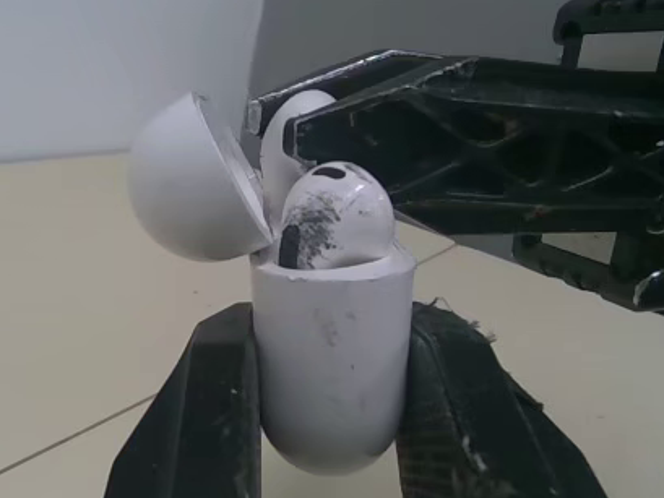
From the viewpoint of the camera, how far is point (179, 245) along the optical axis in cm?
7.6

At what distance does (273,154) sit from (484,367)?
0.128ft

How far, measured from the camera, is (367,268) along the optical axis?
0.07 meters

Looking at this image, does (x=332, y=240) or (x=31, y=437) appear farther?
(x=31, y=437)

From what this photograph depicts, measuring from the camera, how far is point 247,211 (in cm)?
7.3

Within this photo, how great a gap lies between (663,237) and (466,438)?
0.238 ft

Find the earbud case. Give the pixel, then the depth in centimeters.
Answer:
(327, 369), 7.3 centimeters

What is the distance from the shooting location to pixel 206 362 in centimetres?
7.3

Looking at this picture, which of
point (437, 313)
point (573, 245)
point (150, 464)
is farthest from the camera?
point (573, 245)

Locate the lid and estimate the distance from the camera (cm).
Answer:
(190, 179), 7.2 cm

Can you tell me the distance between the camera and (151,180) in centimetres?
7.3

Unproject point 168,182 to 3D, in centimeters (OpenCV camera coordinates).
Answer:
(-1.9, -0.8, 7.2)

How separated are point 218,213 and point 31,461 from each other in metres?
0.24

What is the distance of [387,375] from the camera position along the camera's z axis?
0.251 feet

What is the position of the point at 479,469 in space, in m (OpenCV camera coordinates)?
(0.014, 0.021, 0.062)

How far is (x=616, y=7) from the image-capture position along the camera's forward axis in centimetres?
12.5

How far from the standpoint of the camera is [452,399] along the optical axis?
0.220ft

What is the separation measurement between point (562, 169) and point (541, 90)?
0.043 ft

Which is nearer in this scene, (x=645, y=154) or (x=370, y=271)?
(x=370, y=271)
